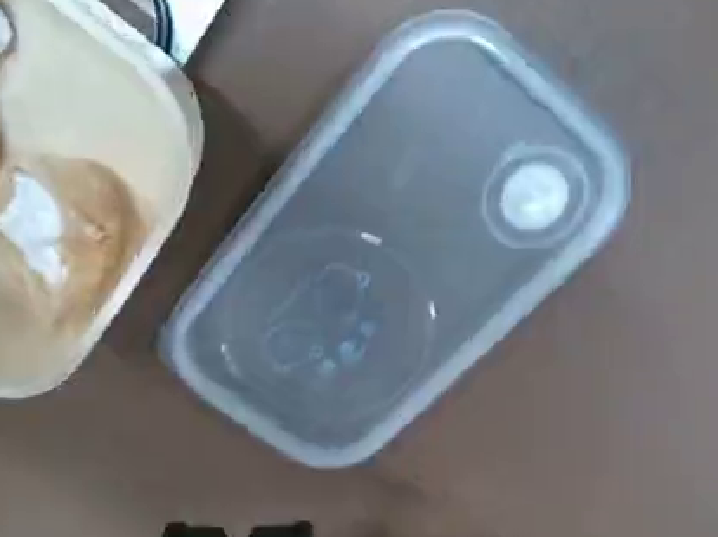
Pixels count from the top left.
Tell me how wide the translucent plate is. Give it in cm. A rough figure will do. Answer in a sentence. I'd estimate 12 centimeters.
what length is the translucent plate
Give it in cm. A rough figure will do. Tell me briefly. Best guess, 19 centimeters.
Estimate how far from the lens the translucent plate is. Give it in cm. A rough figure will do. Tell me briefly. 27 centimeters, roughly.
